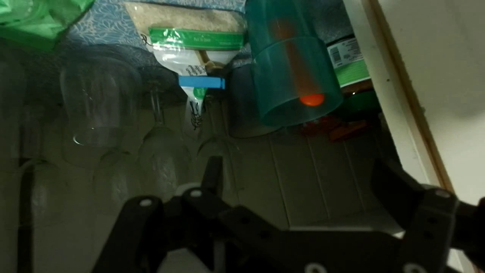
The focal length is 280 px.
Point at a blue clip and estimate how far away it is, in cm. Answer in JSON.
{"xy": [201, 82], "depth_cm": 34.3}
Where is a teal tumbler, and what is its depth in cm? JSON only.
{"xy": [298, 93], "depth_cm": 25.3}
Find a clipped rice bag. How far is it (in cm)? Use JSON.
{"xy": [192, 37], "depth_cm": 30.4}
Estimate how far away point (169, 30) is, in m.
0.298
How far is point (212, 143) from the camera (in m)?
0.490
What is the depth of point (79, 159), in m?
0.391
